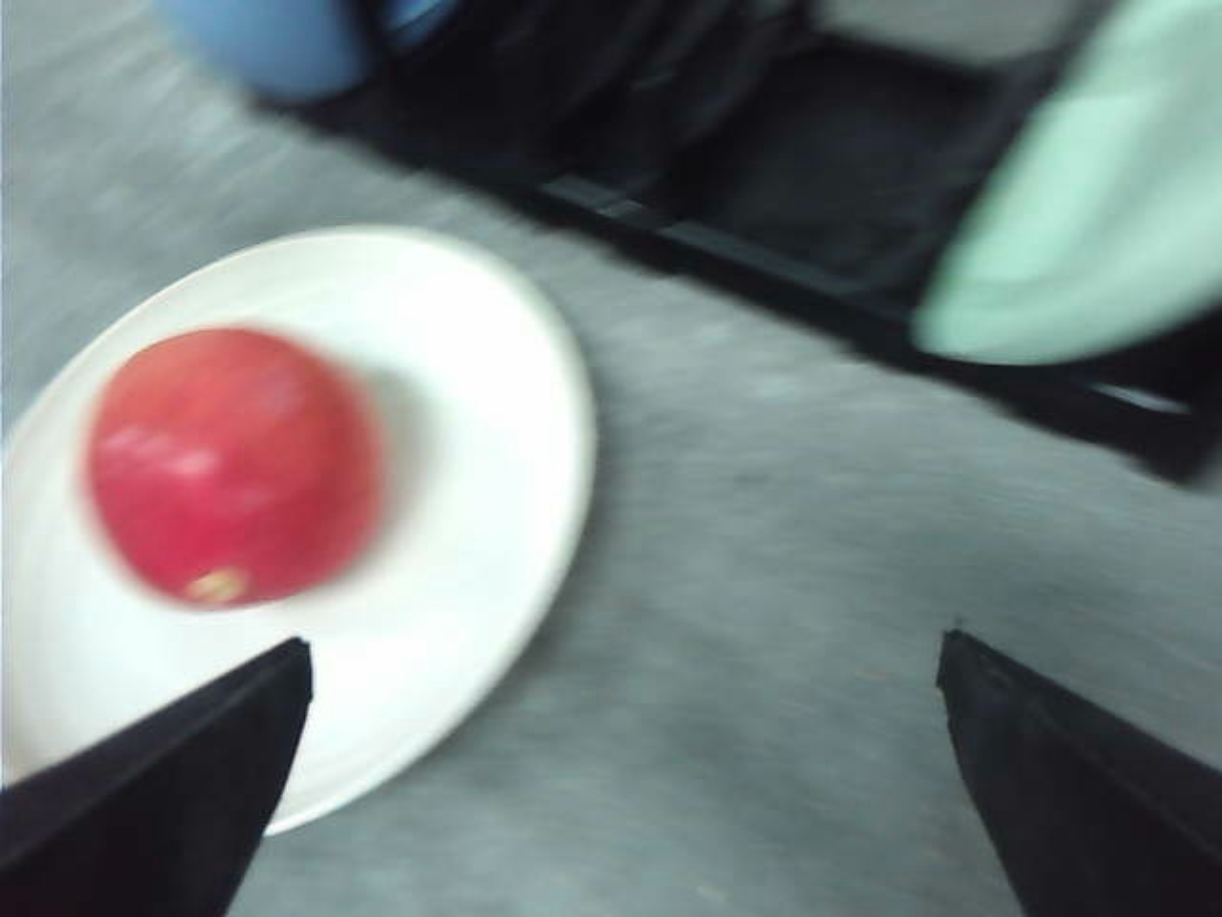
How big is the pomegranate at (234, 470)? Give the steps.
Real size ≈ 7.3 cm
Endpoints: (234, 329), (234, 604)
Apparent size = 604 - 329 = 275 px
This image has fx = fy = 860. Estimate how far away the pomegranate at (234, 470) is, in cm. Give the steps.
Distance from the camera = focal length × real size / apparent size = 860 × 7.3 / 275 = 22.8 cm
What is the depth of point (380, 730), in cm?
23.6
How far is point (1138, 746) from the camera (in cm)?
9.1
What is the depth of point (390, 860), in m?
0.230
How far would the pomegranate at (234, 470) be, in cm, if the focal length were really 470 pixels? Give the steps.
Distance from the camera = focal length × real size / apparent size = 470 × 7.3 / 275 = 12.5 cm
